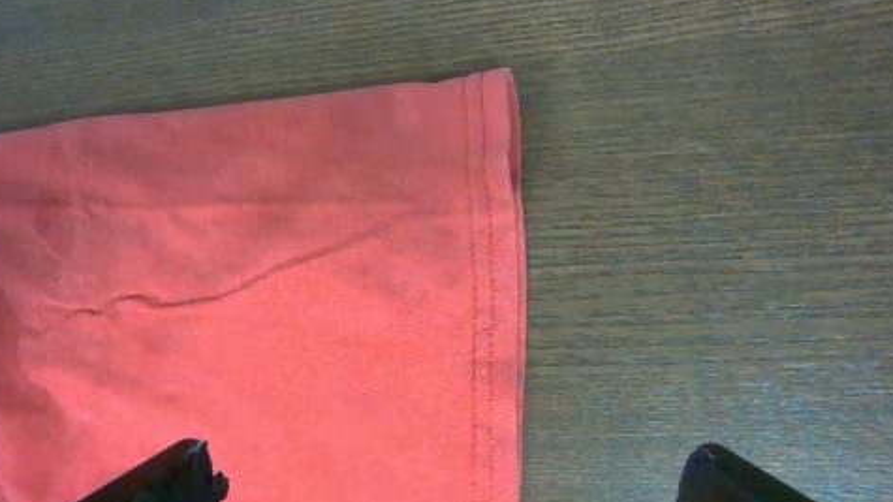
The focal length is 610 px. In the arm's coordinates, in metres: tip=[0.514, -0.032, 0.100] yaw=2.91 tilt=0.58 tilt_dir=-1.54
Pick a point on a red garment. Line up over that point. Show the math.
Red garment: pixel (224, 273)
Spot straight below the gripper: (502, 398)
Offset right in the picture ≈ -0.101 m
Offset up in the picture ≈ 0.042 m
Picture right, in the arm's axes = (cos(yaw), sin(yaw)) = (cos(2.91), sin(2.91)) = (-0.973, 0.230)
Picture up, in the arm's axes = (-sin(yaw), cos(yaw)) = (-0.230, -0.973)
Move = offset right × picture right + offset up × picture up = -0.101 × (-0.973, 0.230) + 0.042 × (-0.230, -0.973) = (0.089, -0.064) m
Target = tip + move = (0.514, -0.032) + (0.089, -0.064) = (0.603, -0.096) m
Distance to move = √(0.089² + (-0.064)²) = 0.110 m
Lined up to begin with (within 0.02 m)? 0.110 ≥ 0.02, so no
